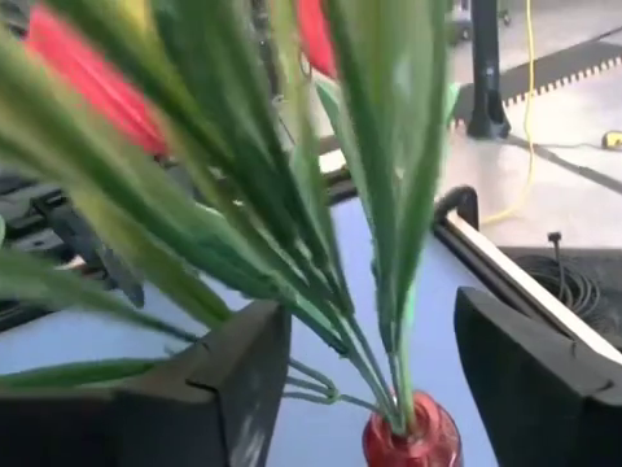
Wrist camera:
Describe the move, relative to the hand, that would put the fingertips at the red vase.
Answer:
3.6 cm right, then 11.4 cm down, then 6.1 cm forward.
